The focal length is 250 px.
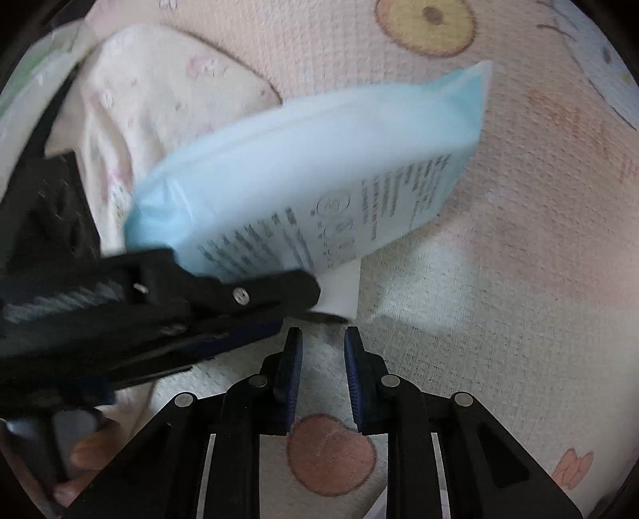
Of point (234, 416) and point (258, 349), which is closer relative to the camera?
point (234, 416)

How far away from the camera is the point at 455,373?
0.378 ft

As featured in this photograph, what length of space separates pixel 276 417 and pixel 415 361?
0.090m

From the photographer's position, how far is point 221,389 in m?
0.140

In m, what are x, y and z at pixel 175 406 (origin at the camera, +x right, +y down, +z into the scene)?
(-0.049, 0.048, 0.063)

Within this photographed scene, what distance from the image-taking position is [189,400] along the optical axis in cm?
6.8

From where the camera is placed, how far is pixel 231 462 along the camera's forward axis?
43 millimetres

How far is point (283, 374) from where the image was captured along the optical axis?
84 millimetres

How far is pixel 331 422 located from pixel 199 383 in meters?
0.093

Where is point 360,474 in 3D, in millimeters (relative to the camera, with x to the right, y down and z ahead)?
(24, 120, 103)

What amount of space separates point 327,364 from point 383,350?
1.35 inches

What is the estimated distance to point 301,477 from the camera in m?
0.108

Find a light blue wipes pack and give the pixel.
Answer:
(320, 188)

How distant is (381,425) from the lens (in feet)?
0.216

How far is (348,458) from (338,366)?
5.9 centimetres

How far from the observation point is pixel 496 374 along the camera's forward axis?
107 millimetres
